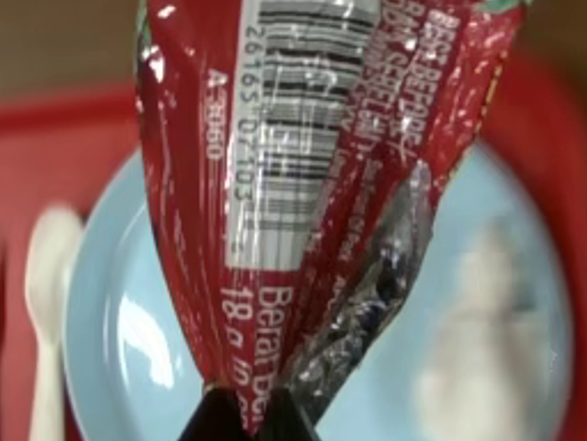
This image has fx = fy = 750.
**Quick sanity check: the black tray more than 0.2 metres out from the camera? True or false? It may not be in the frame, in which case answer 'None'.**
None

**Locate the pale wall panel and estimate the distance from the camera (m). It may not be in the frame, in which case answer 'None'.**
None

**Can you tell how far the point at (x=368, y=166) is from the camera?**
about 0.096 metres

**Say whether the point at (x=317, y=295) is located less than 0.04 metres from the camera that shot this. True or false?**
false

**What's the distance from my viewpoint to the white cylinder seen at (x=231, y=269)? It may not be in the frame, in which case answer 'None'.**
None

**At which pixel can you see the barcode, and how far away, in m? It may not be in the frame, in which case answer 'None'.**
(x=310, y=28), 0.095 metres

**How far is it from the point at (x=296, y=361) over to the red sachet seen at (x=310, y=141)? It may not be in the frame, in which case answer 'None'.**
about 0.027 metres

